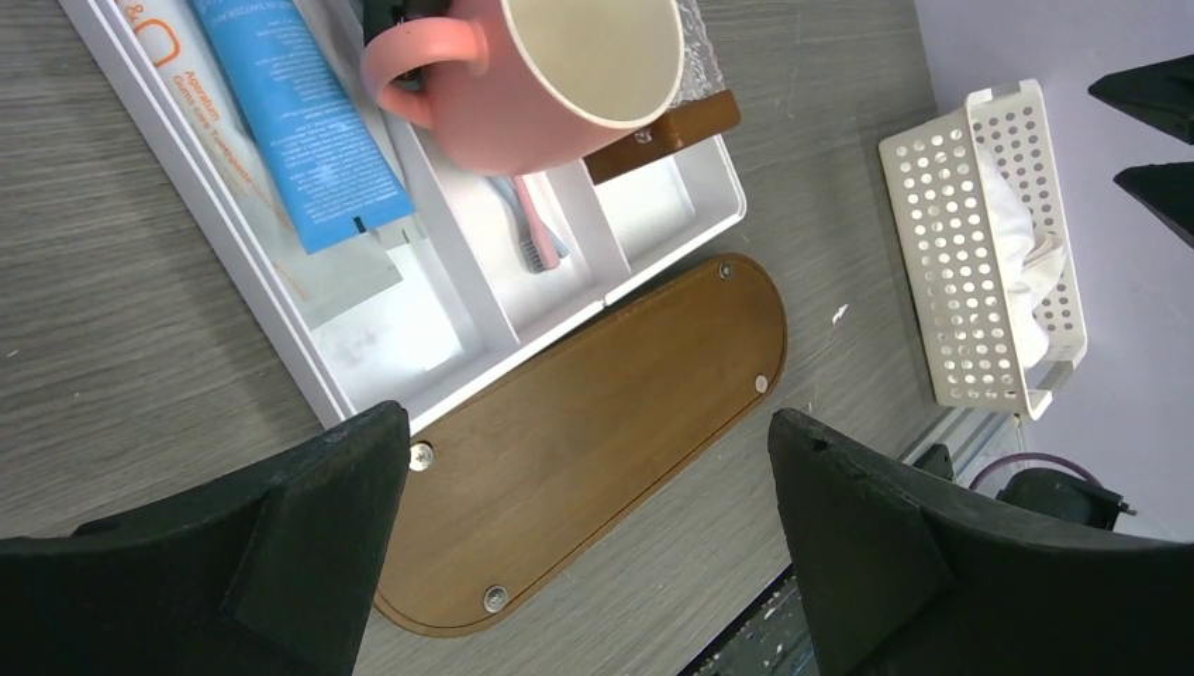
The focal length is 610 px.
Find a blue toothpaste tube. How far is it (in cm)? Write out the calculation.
Position in the image: (341, 190)
Edges: (251, 130), (343, 87)
Apparent size = √((343 − 251)² + (130 − 87)²) = 102 px
Actual size ≈ 3.6 cm
Depth = focal length × actual size / apparent size = 610 × 3.6 / 102 = 21.5 cm
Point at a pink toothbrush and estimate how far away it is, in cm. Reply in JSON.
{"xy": [541, 254], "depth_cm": 31.3}
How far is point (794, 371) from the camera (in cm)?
46.9
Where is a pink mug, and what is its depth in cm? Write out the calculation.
Position in the image: (586, 78)
Edges: (368, 88), (677, 88)
Apparent size = 677 − 368 = 309 px
Actual size ≈ 11.2 cm
Depth = focal length × actual size / apparent size = 610 × 11.2 / 309 = 22.1 cm
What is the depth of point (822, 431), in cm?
11.7
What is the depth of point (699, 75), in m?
0.305
